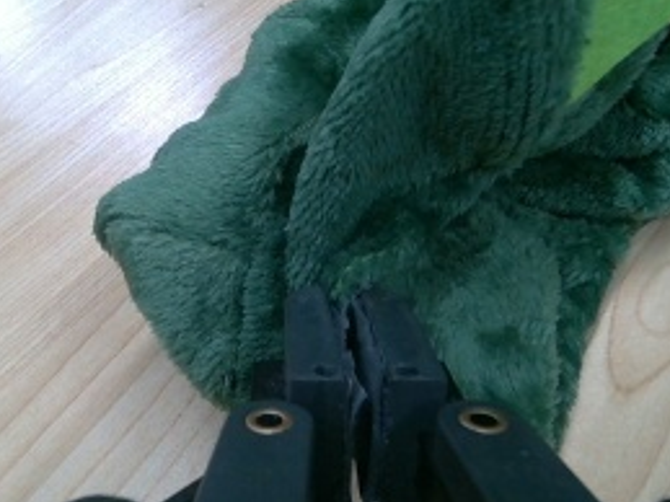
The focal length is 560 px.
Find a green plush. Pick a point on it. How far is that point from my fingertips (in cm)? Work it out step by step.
Where the fingertips would meet: pixel (330, 337), depth ≈ 11.4 cm
Green plush: pixel (397, 164), depth ≈ 10.4 cm
Ahead = object depth - fingertip depth = 10.4 - 11.4 = -1.0 cm
Right of the fingertips ≈ 1.2 cm
Down from the fingertips ≈ -3.3 cm
Straight-line distance = sqrt(ahead^2 + right^2 + down^2) = sqrt((-1.0)^2 + 1.2^2 + (-3.3)^2) = 3.7 cm
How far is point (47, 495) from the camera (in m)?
0.143
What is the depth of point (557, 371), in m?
0.122
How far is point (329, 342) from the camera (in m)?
0.087
